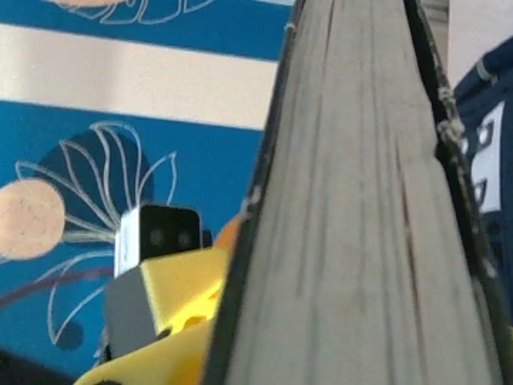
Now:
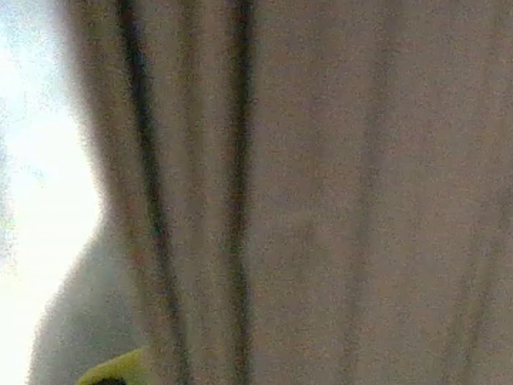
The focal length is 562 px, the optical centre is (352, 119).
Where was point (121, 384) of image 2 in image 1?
on the gripper
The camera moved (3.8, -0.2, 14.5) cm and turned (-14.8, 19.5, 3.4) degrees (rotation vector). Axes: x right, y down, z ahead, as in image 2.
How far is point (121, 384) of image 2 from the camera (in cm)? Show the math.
Match in image 1: it moves with the camera, so can't triangulate
Depth ≈ 6.3 cm
